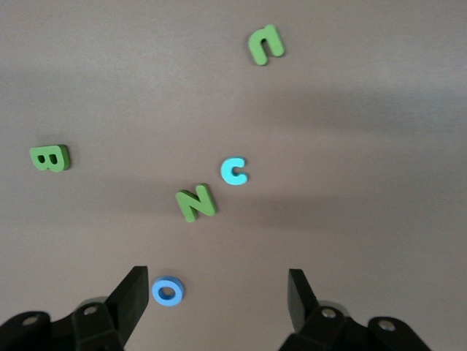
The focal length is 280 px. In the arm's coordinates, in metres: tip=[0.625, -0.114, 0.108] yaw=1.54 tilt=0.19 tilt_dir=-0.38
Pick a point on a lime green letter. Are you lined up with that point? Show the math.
Lime green letter: pixel (52, 157)
Where the gripper would land: (232, 213)
Gap right in the image ≈ -0.168 m
Gap up in the image ≈ 0.057 m
Image right, in the arm's axes = (cos(yaw), sin(yaw)) = (cos(1.54), sin(1.54)) = (0.031, 1.000)
Image up, in the arm's axes = (-sin(yaw), cos(yaw)) = (-1.000, 0.031)
Move = gap right * image right + gap up * image up = -0.168 * (0.031, 1.000) + 0.057 * (-1.000, 0.031) = (-0.062, -0.166) m
Goal = tip + move = (0.625, -0.114) + (-0.062, -0.166) = (0.563, -0.280) m
Distance to move = sqrt((-0.062)^2 + (-0.166)^2) = 0.177 m
Lined up (within 0.02 m)? 0.177 >= 0.02, so no
